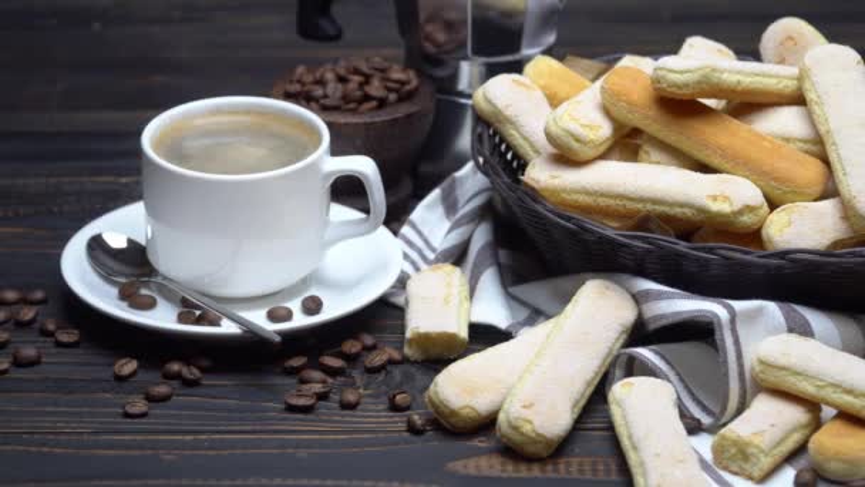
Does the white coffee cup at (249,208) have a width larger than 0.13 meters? No
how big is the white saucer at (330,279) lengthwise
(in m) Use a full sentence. In the real world, the longest dimension of the white saucer at (330,279) is about 0.15 meters.
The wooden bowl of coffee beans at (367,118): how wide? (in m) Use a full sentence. A gripper closing on the wooden bowl of coffee beans at (367,118) needs an opening of about 0.08 meters.
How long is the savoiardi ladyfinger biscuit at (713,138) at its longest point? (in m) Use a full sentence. A ruler laid along the savoiardi ladyfinger biscuit at (713,138) would read about 0.10 meters.
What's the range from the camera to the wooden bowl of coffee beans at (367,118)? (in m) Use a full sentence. Seen from the camera, the wooden bowl of coffee beans at (367,118) lies at a depth of 1.00 meters.
